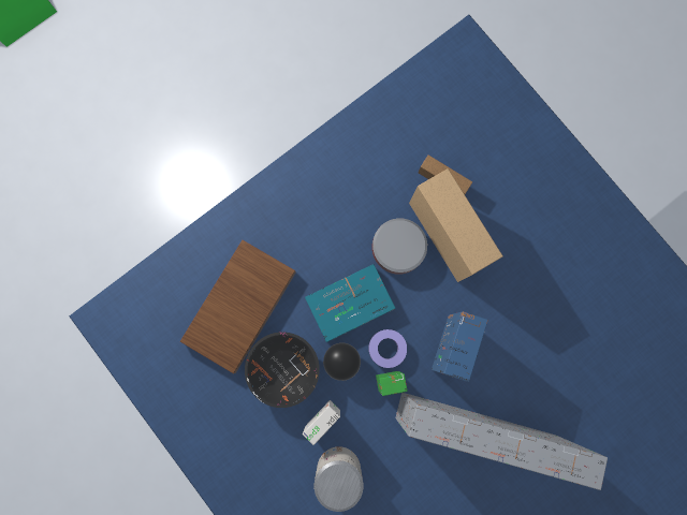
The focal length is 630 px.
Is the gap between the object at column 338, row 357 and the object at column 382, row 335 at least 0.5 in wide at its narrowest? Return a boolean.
True
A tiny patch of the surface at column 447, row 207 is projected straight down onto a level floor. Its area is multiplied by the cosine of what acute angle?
0°
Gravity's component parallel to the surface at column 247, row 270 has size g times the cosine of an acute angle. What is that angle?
90°
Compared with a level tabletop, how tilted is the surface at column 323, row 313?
0°
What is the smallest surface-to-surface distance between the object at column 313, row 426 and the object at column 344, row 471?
1.1 in
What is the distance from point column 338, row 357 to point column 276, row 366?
4.3 in
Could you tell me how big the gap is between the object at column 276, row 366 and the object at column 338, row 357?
0.3 in
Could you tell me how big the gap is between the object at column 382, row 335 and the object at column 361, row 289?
0.8 in
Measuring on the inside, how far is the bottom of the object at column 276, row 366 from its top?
1.6 in
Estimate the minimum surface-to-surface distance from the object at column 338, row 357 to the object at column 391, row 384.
1.1 in
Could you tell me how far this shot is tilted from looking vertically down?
8°
